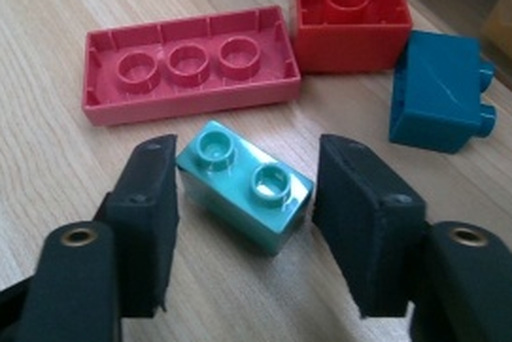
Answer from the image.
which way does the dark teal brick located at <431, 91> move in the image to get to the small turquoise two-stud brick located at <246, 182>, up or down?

down

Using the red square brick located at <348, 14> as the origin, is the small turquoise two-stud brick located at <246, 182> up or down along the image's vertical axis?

down

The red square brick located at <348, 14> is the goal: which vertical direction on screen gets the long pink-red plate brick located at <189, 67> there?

up

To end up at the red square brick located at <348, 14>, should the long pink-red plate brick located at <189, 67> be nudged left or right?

right

